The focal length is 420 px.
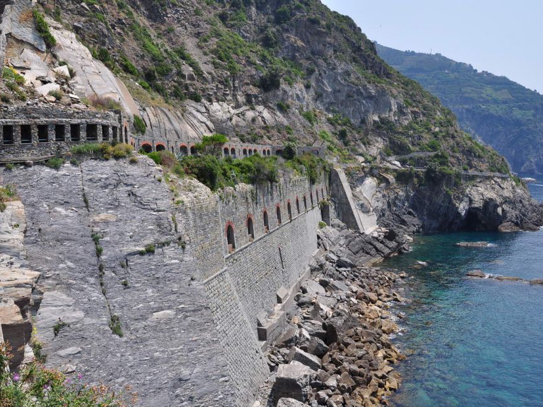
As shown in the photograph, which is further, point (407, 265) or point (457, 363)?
point (407, 265)

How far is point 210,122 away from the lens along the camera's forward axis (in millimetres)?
49624

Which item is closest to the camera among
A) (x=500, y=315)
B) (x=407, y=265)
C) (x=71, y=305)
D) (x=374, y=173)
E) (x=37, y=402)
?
(x=37, y=402)

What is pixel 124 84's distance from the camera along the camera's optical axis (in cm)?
3776

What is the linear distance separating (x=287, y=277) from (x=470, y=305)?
48.5 feet

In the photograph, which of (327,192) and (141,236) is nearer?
(141,236)

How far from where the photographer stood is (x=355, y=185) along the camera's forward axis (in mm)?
57819

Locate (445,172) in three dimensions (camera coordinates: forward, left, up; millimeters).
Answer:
(66359, -27104, 4845)

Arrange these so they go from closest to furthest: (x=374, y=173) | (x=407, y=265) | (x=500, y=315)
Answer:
1. (x=500, y=315)
2. (x=407, y=265)
3. (x=374, y=173)

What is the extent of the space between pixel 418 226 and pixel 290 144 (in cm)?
2697

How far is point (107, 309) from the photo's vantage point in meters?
11.8

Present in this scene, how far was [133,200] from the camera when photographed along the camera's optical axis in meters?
15.1

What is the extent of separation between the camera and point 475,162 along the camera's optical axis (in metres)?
79.4

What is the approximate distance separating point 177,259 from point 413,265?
35.3m

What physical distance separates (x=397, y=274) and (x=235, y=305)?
87.2ft

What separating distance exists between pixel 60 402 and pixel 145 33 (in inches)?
2162

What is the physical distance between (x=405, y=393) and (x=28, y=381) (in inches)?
719

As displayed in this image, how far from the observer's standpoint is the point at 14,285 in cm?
842

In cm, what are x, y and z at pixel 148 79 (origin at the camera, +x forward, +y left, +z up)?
(4703, 1393, 1403)

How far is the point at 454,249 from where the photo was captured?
52761mm

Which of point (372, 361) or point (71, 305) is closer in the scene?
point (71, 305)

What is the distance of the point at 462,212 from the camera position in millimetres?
66056

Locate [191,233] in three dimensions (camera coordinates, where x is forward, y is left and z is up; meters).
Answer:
(16.20, 3.10, -1.15)
